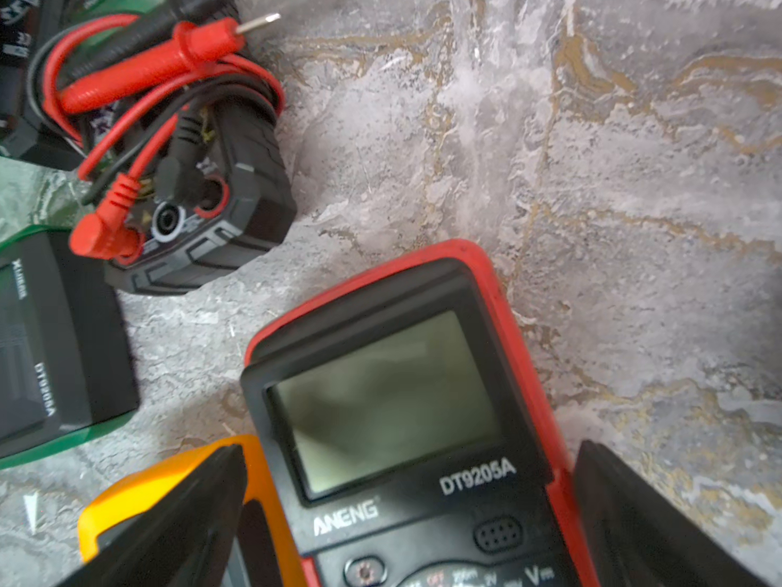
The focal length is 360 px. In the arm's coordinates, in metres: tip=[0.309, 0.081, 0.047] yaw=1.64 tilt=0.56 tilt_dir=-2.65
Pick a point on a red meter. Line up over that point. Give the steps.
Red meter: pixel (392, 418)
Going straight down, the gripper lands at: (421, 458)
Error right in the image ~ -0.009 m
Error up in the image ~ 0.010 m
Image right, in the arm's axes = (cos(yaw), sin(yaw)) = (cos(1.64), sin(1.64)) = (-0.069, 0.998)
Image up, in the arm's axes = (-sin(yaw), cos(yaw)) = (-0.998, -0.069)
Move = error right * image right + error up * image up = -0.009 * (-0.069, 0.998) + 0.010 * (-0.998, -0.069) = (-0.009, -0.010) m
Goal = tip + move = (0.309, 0.081) + (-0.009, -0.010) = (0.300, 0.071) m
Distance to move = sqrt((-0.009)**2 + (-0.010)**2) = 0.013 m
Lined up before the move (within 0.02 m)? 0.013 < 0.02, so yes
